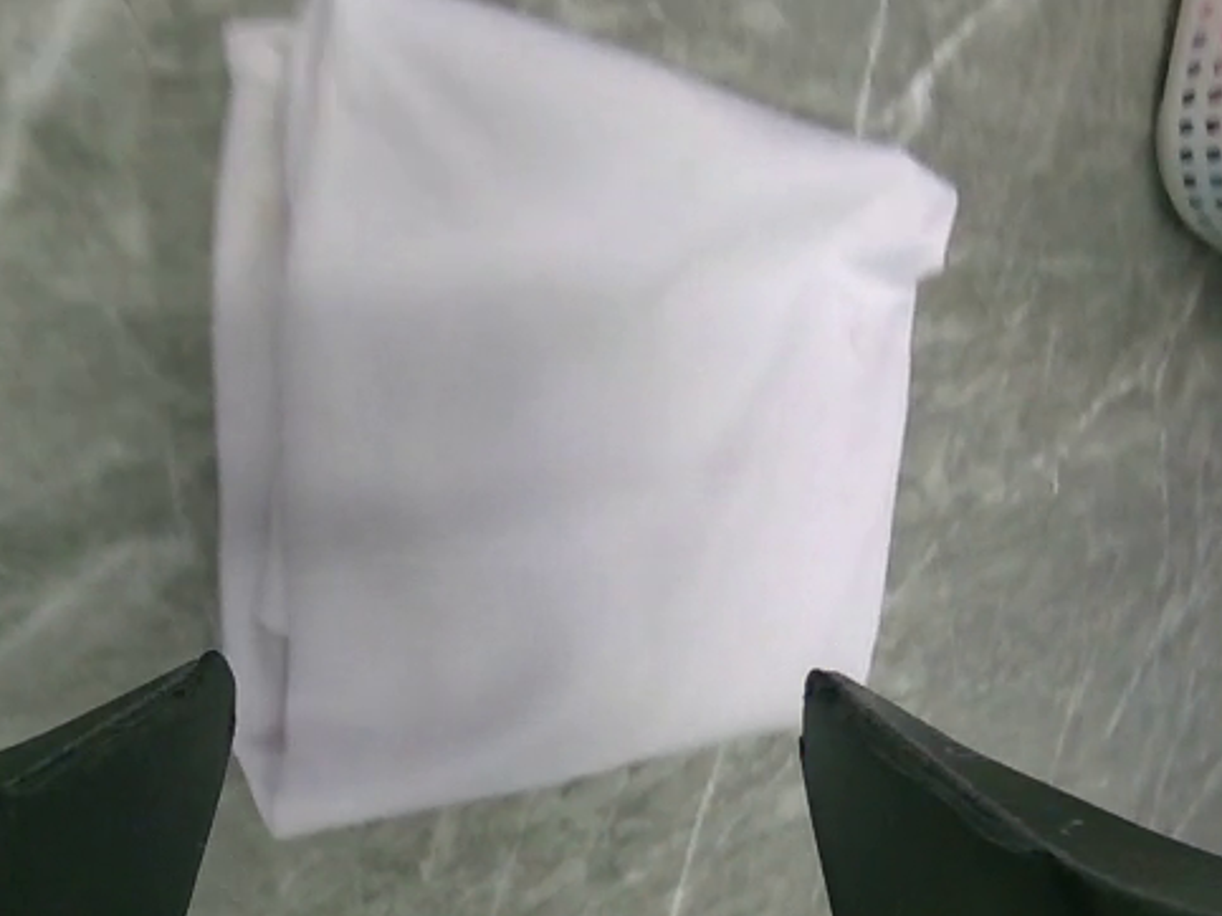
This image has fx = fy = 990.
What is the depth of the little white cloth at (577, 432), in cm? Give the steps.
Actual span: about 19.8 cm
Endpoints: (567, 779), (590, 40)
Span in pixels = sqrt((590 - 567)^2 + (779 - 40)^2) = 739 px
Depth = focal length * actual span / span in pixels = 990 * 19.8 / 739 = 26.5 cm
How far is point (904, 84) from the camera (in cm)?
34.2
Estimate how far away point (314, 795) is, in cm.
26.2
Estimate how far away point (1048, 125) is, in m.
0.389
